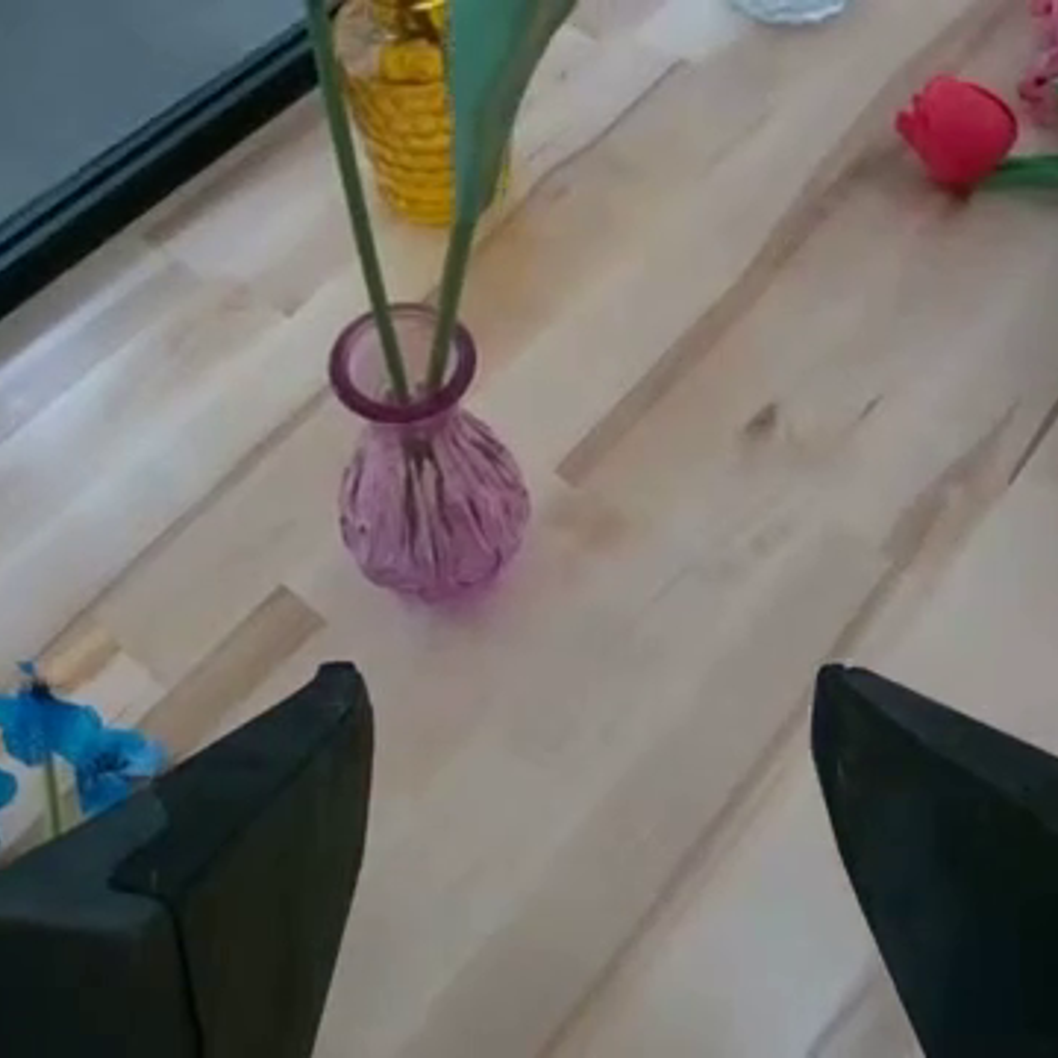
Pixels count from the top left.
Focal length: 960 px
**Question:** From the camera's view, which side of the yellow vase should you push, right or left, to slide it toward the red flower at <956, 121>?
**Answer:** left

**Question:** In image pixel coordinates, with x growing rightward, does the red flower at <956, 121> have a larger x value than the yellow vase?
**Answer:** yes

